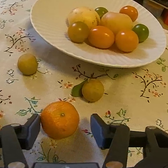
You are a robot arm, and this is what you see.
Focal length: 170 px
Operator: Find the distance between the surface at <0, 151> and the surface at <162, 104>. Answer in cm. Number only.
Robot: 20.2
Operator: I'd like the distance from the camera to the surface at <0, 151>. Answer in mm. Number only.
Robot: 144
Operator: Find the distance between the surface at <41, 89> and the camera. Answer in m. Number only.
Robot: 0.196
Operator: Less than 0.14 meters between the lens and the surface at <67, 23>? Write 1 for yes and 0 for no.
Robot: 0
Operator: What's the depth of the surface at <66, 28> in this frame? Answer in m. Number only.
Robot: 0.244
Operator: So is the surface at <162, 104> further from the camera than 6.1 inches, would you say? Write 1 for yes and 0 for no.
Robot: 1
